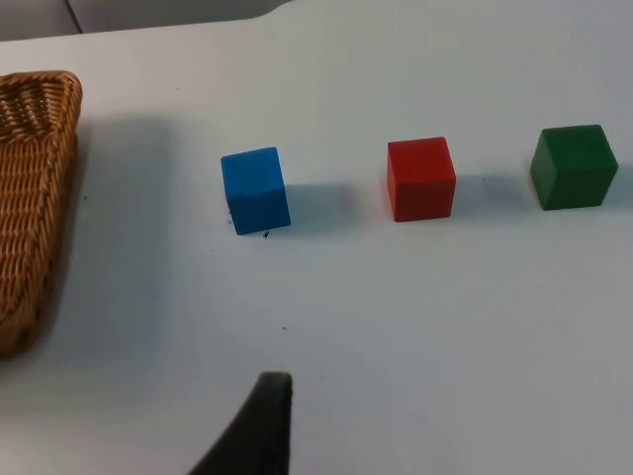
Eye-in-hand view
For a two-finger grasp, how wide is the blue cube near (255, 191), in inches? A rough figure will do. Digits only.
2
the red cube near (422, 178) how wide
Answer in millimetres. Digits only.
57
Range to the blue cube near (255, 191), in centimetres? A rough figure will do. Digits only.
49
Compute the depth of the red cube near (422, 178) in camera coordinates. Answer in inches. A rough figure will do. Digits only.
19
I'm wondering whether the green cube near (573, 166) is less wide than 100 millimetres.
yes
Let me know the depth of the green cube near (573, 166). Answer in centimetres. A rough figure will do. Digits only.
47
